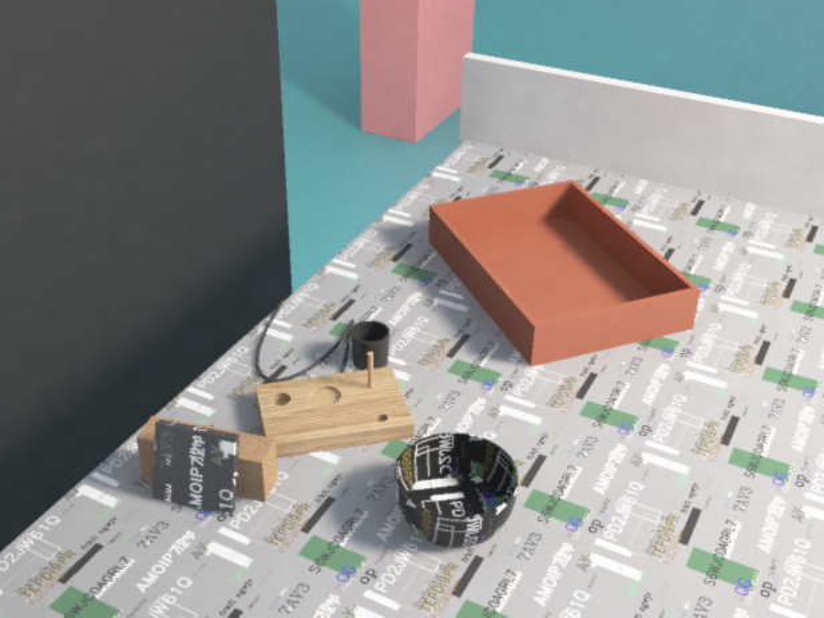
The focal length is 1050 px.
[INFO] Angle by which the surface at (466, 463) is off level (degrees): 73
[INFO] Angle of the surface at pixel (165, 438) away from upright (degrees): 19
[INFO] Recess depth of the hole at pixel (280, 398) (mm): 12
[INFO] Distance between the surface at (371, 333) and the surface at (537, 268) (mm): 271
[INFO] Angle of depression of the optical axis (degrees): 34
